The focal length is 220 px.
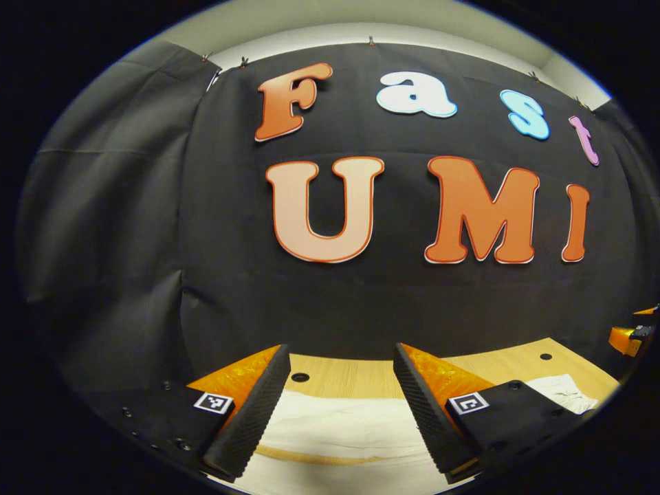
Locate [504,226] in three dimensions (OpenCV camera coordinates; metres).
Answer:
(0.458, -0.066, 0.445)

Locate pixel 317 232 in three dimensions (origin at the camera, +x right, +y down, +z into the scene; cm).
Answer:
(-3.4, -4.7, 61.6)

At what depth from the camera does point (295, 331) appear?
0.693 metres

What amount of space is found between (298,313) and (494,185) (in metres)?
0.729

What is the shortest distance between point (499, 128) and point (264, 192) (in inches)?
30.29

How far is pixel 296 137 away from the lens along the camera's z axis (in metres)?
0.580

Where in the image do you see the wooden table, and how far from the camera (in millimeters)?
(342, 378), 555 millimeters

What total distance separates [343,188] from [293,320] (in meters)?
0.491

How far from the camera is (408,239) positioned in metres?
0.548

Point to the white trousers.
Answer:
[349,426]

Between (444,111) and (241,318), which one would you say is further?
(241,318)

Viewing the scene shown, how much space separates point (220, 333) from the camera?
651mm

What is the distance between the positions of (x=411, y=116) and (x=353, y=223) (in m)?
0.406

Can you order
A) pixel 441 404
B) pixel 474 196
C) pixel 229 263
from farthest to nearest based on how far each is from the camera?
pixel 229 263, pixel 474 196, pixel 441 404

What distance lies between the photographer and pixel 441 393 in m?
0.070

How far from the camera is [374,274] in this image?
59.3 centimetres

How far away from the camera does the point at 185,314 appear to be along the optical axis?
598 mm

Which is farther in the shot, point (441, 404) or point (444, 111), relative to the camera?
point (444, 111)

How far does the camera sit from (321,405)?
1.328 ft
